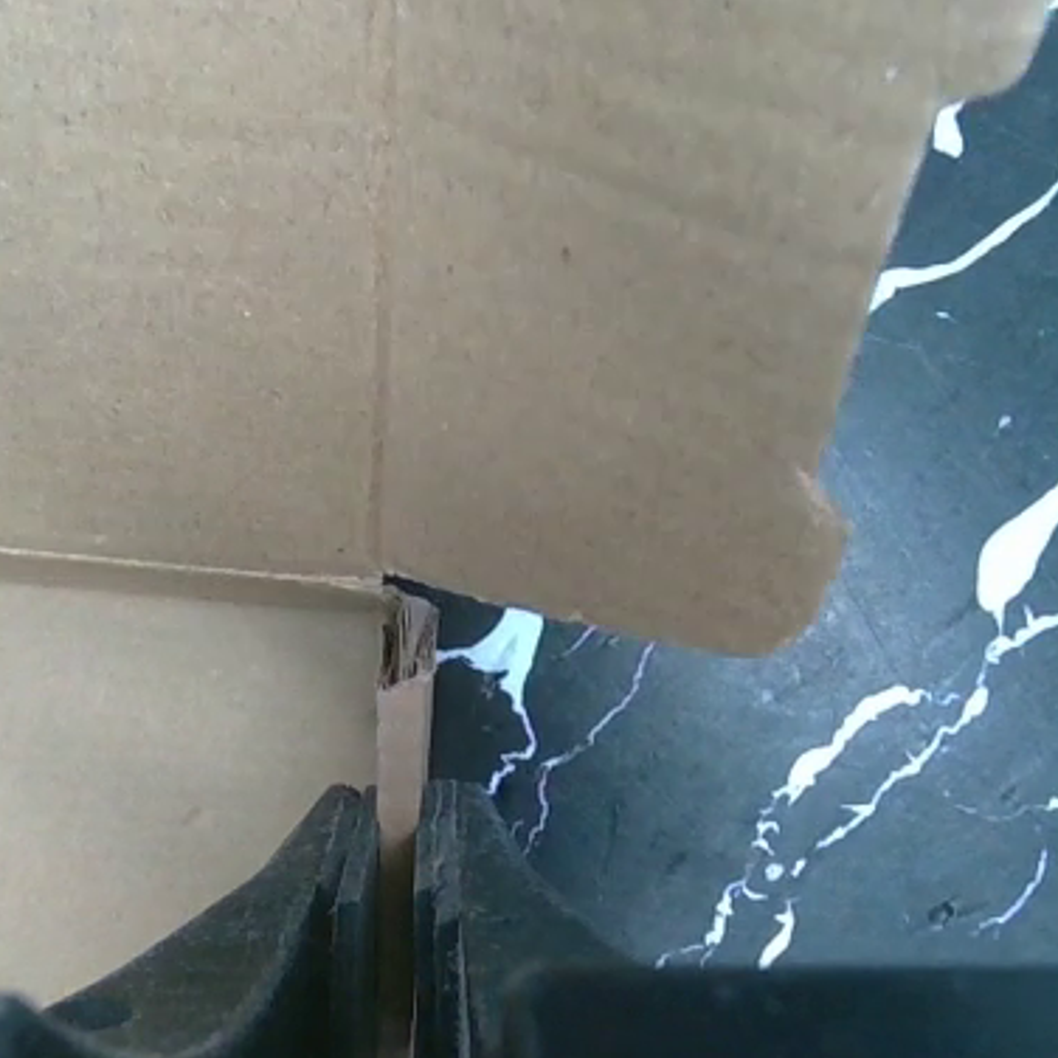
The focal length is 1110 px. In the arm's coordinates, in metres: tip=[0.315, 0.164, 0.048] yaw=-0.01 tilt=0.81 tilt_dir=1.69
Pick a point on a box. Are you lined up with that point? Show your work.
Box: at (29, 347)
Going straight down, the gripper lands at: (400, 804)
Offset right in the picture: about -0.035 m
Offset up in the picture: about 0.054 m
Picture right, in the arm's axes = (cos(yaw), sin(yaw)) = (cos(-0.01), sin(-0.01)) = (1.000, -0.010)
Picture up, in the arm's axes = (-sin(yaw), cos(yaw)) = (0.010, 1.000)
Move = offset right * picture right + offset up * picture up = -0.035 * (1.000, -0.010) + 0.054 * (0.010, 1.000) = (-0.034, 0.054) m
Target = tip + move = (0.315, 0.164) + (-0.034, 0.054) = (0.281, 0.218) m
Distance to move = sqrt((-0.034)^2 + 0.054^2) = 0.064 m
Lined up (within 0.02 m)? 0.064 >= 0.02, so no
